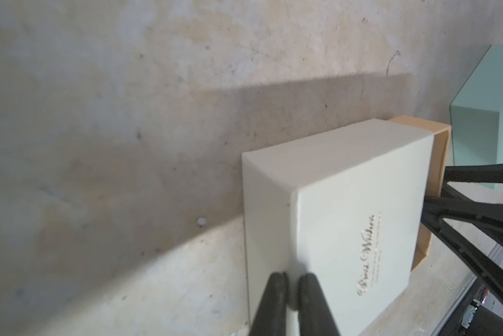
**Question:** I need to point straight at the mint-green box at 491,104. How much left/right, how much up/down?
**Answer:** right: 0.160 meters; up: 0.015 meters

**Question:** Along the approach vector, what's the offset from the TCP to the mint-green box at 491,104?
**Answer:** 0.127 meters

